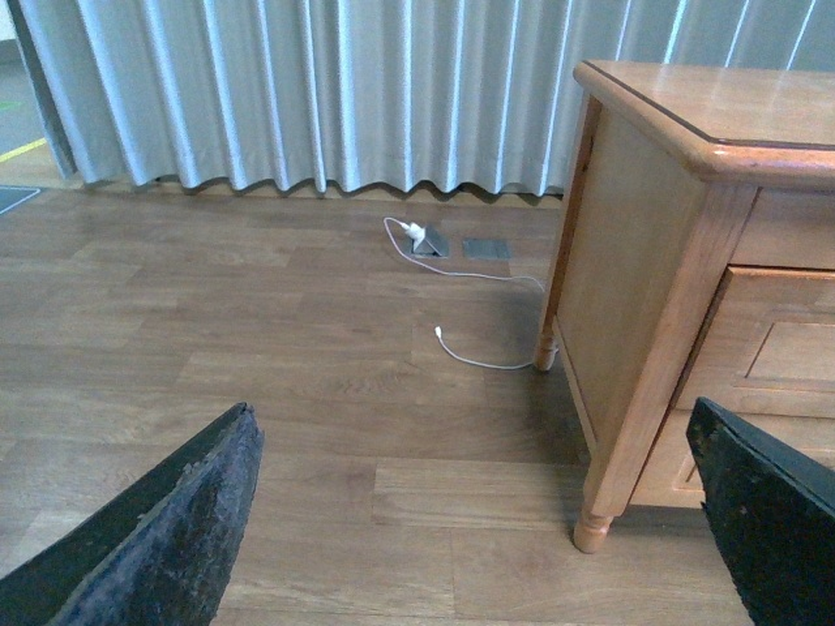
Right now, the dresser seen at (692,290) is 38.7cm from the gripper tips.
Lining my fingers up with the top drawer seen at (789,228) takes a sideways move of 27.2cm to the right.
Along the tool axis, the top drawer seen at (789,228) sits beyond the tool tip by 29.3cm.
